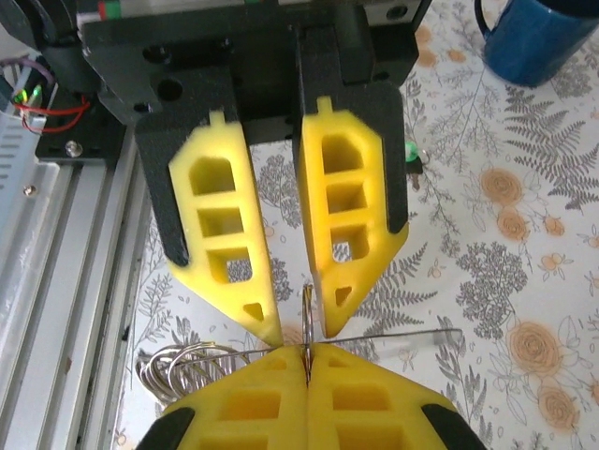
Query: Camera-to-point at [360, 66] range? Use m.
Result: 0.095
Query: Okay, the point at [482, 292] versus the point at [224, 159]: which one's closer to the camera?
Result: point at [224, 159]
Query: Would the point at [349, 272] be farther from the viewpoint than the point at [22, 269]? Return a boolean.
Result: false
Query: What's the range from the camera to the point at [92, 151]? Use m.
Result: 0.323
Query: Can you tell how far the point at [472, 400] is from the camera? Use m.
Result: 0.262
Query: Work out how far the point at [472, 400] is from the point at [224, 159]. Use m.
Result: 0.264
